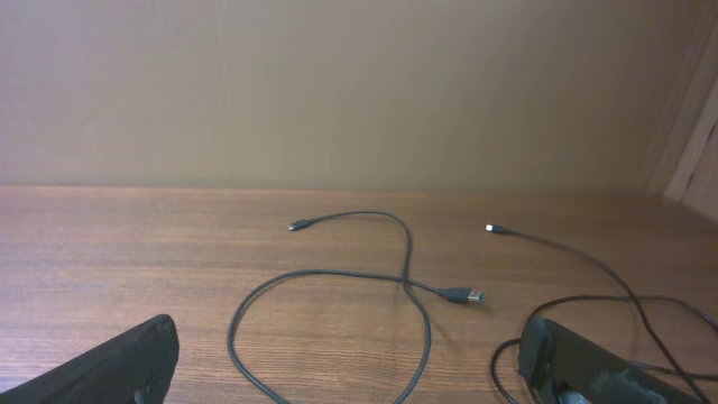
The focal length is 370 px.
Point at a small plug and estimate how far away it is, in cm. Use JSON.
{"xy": [460, 295], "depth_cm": 37.6}
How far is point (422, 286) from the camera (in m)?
0.405
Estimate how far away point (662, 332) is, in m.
0.349
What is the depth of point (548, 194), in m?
0.652
